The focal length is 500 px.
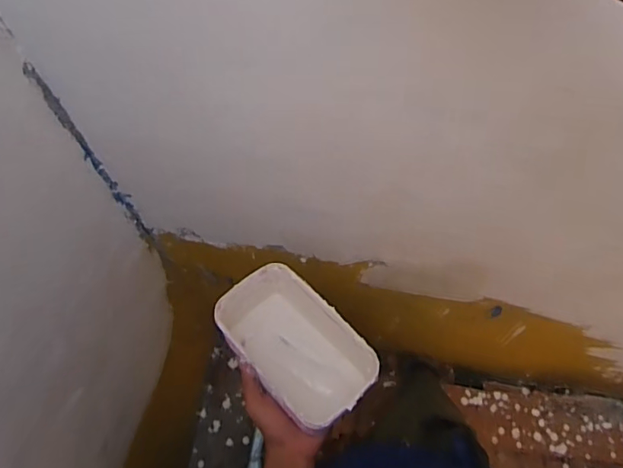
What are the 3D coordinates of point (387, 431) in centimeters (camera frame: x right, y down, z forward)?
(21.8, 56.6, 145.1)

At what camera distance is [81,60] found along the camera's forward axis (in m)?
0.599

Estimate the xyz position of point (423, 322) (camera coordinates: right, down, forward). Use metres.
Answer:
(0.272, 0.213, 1.224)

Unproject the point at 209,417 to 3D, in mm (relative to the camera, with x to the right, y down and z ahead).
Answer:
(-298, 537, 1479)

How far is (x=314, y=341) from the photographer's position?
0.617 meters

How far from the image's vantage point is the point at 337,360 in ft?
1.987

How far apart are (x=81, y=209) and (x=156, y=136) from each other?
146 mm

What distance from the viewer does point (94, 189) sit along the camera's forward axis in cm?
73.9

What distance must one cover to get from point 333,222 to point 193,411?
0.865m

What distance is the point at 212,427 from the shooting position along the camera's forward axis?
147.3 cm

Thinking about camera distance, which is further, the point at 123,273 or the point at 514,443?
the point at 514,443

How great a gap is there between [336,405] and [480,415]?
1142mm

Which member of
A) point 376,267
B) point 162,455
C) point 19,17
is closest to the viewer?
point 19,17

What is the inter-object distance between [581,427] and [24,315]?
161.9 centimetres

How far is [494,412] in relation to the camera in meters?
1.570

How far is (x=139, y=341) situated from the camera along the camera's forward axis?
0.993 metres

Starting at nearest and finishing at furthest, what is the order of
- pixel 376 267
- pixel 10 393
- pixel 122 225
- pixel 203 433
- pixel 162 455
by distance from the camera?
1. pixel 10 393
2. pixel 122 225
3. pixel 376 267
4. pixel 162 455
5. pixel 203 433

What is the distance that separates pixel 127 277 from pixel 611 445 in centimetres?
153.1

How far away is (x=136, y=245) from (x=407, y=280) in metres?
0.514

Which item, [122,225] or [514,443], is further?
[514,443]

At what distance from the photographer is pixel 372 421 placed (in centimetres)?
145.3

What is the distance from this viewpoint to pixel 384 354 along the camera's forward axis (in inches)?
60.07
